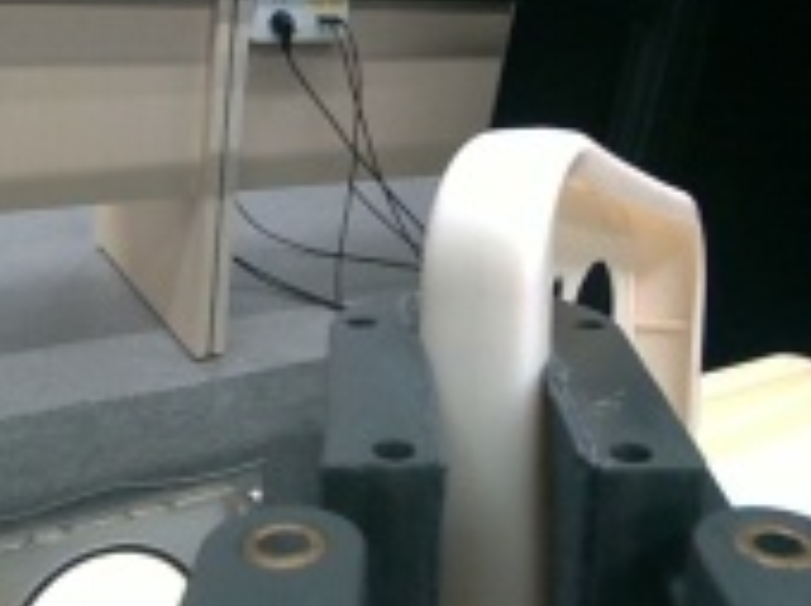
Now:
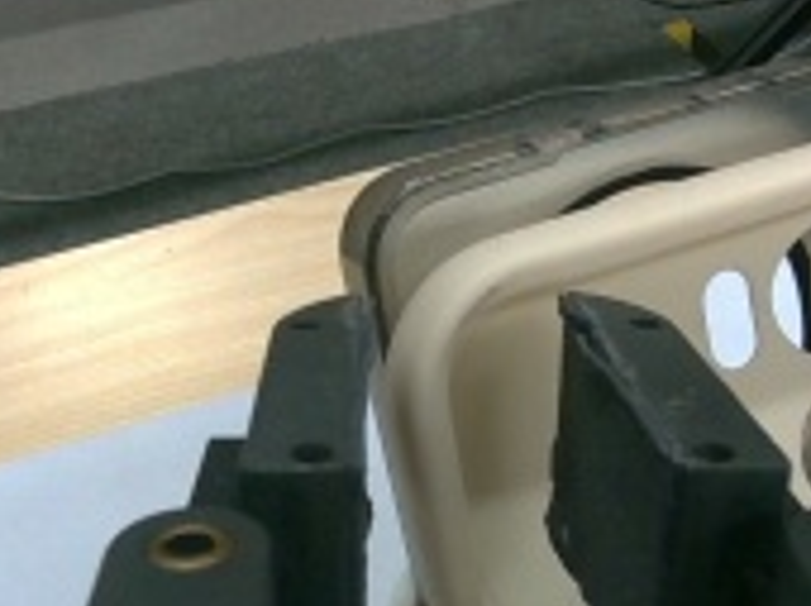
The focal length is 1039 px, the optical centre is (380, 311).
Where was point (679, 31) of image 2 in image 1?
hidden
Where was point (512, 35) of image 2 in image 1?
[262, 399]
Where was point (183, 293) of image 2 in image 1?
out of view
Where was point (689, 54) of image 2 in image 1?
hidden
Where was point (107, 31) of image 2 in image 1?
out of view
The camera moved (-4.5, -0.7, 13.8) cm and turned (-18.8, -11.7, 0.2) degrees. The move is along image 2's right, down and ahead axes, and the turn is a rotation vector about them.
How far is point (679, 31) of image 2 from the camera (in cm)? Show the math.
In image 1: hidden, so can't triangulate
Estimated depth ≈ 163.2 cm
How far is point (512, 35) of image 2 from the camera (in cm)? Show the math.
In image 1: (262, 399)
Lens distortion: small
Corrected for the turn = (262, 399) rotated by (18.8, 11.7, -0.2) degrees = (476, 52)
Parallax in x = 476 − 512 = -36 px
Pixels from centre = 476 − 380 = 96 px
Depth = (focal length × move right − pixels from centre × move ahead) ÷ parallax = (1039 × (-4.5) − 96 × 13.8) ÷ (-36) = (-4675.5 − 1324.8) ÷ (-36) = -6000.3 ÷ (-36) = 166.7 cm
